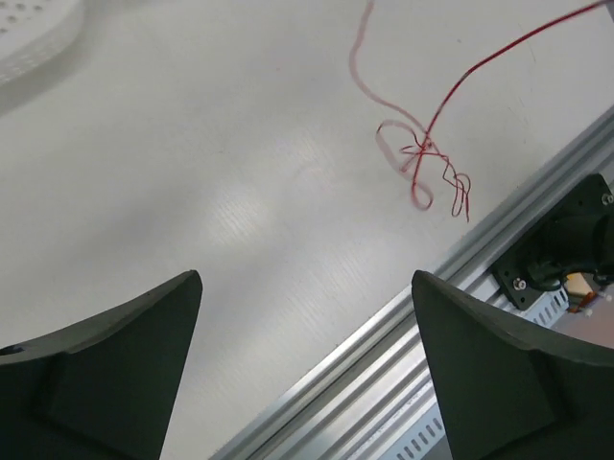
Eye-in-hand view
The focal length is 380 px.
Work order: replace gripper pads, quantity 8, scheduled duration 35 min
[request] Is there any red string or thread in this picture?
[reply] Yes, there is.
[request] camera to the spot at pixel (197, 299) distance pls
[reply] 14.5 cm
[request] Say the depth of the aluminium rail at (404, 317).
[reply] 41.2 cm
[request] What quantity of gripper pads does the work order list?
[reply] The work order lists 8 gripper pads.
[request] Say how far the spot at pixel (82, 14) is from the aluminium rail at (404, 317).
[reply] 39.1 cm
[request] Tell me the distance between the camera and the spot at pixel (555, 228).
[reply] 43.4 cm
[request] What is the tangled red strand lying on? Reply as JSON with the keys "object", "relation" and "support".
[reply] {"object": "tangled red strand", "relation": "on", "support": "pale tabletop"}
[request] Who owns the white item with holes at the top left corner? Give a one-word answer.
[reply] Unknown
